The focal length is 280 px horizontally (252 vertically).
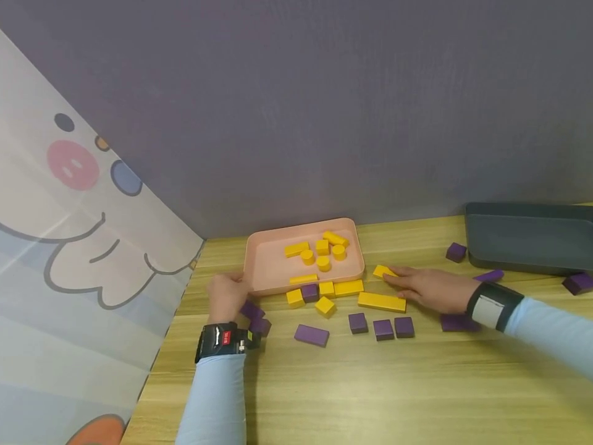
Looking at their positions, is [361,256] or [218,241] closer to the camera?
[361,256]

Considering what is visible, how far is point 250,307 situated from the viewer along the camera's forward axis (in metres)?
0.585

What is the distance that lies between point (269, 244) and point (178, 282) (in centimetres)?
22.7

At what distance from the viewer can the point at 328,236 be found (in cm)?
66.1

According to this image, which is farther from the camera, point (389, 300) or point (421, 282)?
point (389, 300)

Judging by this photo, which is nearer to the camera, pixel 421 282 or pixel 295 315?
pixel 421 282

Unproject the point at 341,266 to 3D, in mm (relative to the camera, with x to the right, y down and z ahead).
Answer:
(102, 112, 626)

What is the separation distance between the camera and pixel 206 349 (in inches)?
17.56

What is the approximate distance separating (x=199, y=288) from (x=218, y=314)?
22.1 cm

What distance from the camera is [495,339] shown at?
440 mm

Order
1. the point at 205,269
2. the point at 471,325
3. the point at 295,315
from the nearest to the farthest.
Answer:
the point at 471,325
the point at 295,315
the point at 205,269

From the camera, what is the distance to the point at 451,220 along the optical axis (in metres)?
0.644

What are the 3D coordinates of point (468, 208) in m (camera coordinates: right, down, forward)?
(0.399, -0.035, 0.612)

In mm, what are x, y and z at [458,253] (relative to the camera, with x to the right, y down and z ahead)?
(338, 72, 552)

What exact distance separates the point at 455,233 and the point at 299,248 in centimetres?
36.2

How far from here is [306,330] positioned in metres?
0.523

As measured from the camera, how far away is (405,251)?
1.935ft

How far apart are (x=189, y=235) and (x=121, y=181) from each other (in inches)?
9.16

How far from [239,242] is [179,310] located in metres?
0.222

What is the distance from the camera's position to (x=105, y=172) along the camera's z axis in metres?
0.525

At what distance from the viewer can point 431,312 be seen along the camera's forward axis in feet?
1.613

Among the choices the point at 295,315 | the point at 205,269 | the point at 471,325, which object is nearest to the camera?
the point at 471,325

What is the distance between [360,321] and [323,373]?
11.5 centimetres
